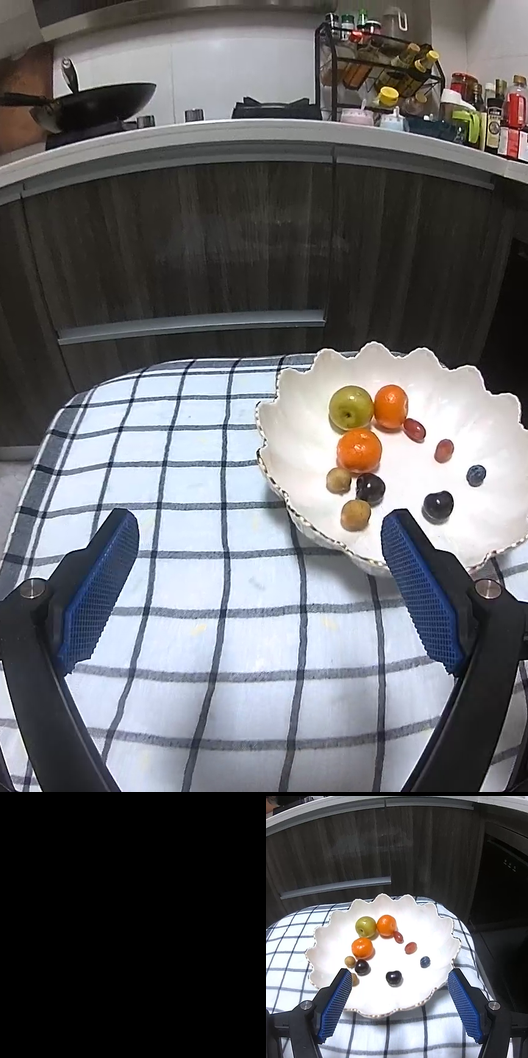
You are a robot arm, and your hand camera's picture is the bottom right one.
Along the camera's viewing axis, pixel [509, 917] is 20.3 in out.
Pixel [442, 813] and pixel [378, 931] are 20.7 in apart.
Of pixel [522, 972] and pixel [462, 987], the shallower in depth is pixel [462, 987].
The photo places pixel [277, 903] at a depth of 29.6 in.
